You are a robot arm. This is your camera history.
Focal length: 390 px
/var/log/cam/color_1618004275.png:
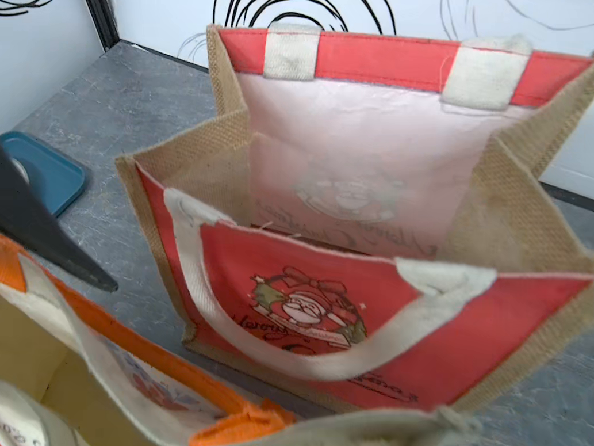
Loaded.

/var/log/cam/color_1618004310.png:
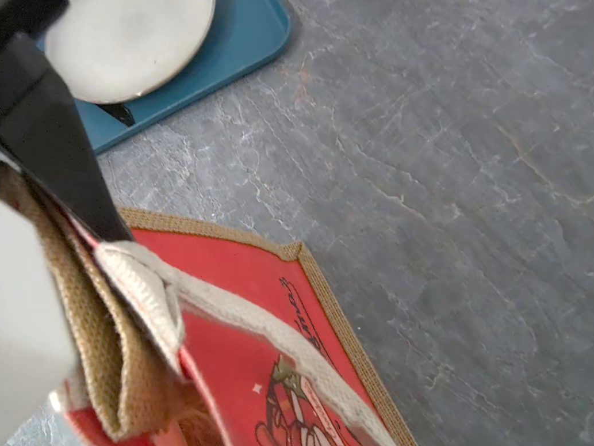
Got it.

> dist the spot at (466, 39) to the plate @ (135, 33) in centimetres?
33 cm
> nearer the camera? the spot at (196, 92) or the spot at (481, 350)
the spot at (481, 350)
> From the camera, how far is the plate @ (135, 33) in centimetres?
42 cm
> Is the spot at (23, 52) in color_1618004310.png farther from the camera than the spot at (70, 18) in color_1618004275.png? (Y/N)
N
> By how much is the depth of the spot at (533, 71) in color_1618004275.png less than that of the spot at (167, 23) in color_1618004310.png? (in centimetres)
14 cm
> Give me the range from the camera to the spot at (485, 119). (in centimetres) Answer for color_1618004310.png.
37 cm
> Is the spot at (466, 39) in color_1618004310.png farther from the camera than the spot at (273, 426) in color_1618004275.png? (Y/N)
Y
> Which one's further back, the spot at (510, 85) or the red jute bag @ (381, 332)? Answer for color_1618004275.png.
the spot at (510, 85)
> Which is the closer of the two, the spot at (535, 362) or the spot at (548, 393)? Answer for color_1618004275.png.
the spot at (535, 362)
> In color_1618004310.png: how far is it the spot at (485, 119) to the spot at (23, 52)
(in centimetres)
36 cm
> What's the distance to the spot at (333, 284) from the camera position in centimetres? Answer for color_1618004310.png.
32 cm
